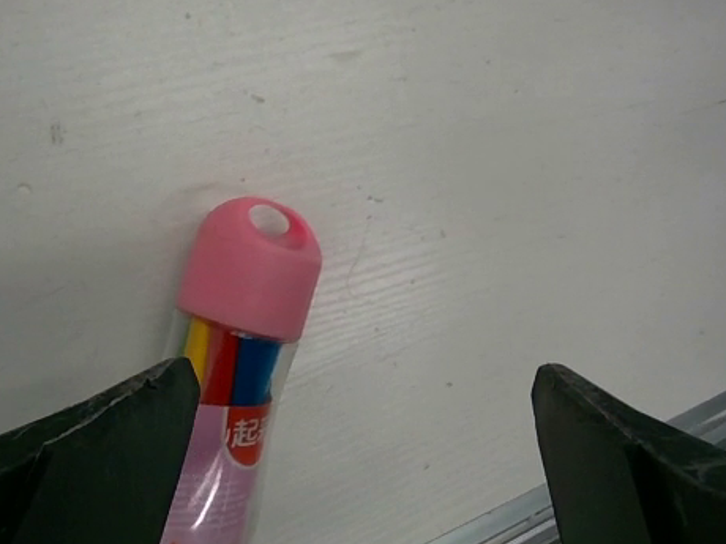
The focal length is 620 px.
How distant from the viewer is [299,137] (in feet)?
0.76

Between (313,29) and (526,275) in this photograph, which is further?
(526,275)

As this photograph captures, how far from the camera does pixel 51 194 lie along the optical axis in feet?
0.67

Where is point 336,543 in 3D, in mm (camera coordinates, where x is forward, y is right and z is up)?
(256, -11, -115)

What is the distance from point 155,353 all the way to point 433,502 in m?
0.14

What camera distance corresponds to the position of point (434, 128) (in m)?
0.25

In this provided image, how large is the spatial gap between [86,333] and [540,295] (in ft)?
0.62

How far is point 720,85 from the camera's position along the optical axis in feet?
1.00

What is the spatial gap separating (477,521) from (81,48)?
249mm

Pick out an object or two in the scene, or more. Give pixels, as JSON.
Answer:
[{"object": "clear marker tube", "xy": [231, 379]}]

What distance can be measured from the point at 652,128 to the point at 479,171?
0.10 m

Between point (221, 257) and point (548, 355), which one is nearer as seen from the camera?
point (221, 257)

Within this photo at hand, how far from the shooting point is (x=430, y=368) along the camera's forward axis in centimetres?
26.3

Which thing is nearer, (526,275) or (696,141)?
(526,275)

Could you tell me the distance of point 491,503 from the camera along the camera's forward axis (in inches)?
11.19

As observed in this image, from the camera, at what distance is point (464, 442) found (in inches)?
10.79

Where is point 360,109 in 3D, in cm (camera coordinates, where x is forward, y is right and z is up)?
(23.8, -0.1, 6.1)

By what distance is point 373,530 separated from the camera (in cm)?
26.2
